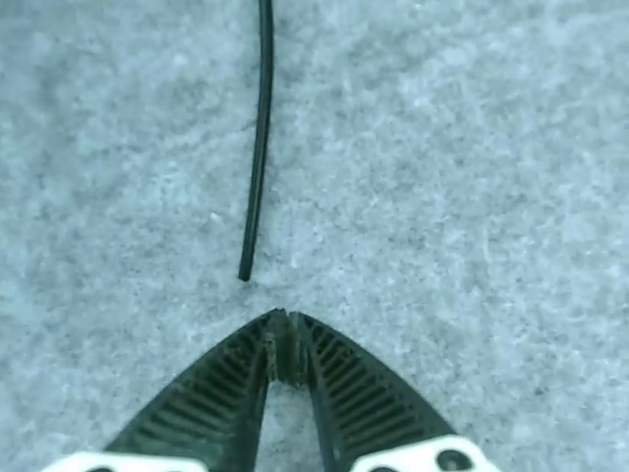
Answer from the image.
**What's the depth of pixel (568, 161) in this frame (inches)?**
About 4.4 inches.

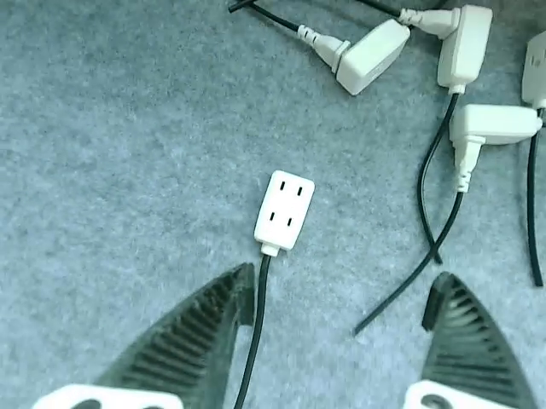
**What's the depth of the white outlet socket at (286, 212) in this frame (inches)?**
About 10.0 inches.

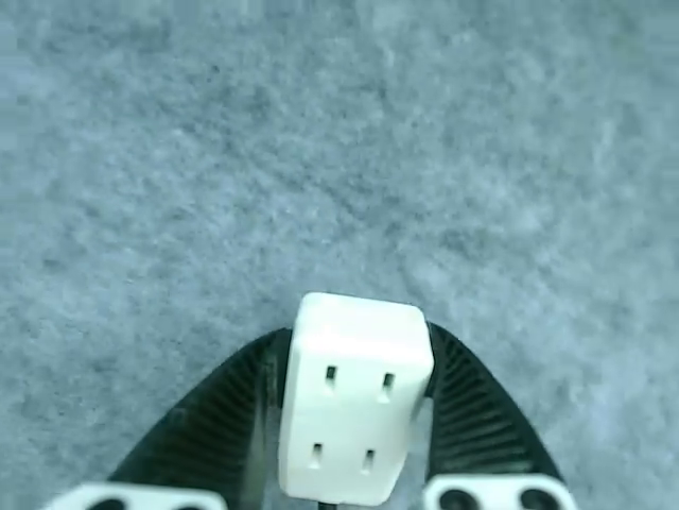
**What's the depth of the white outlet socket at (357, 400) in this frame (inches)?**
About 4.3 inches.

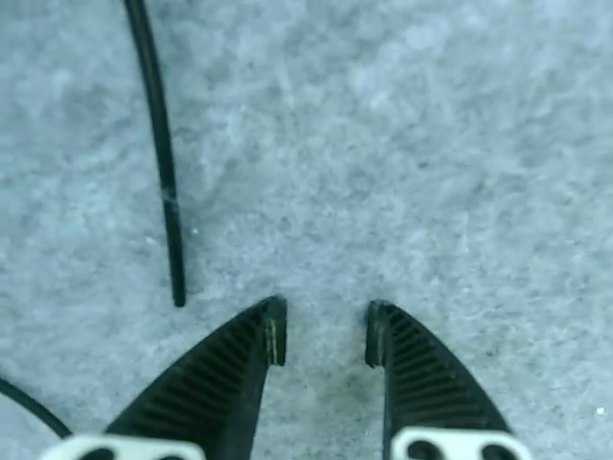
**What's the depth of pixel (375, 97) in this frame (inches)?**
About 3.7 inches.

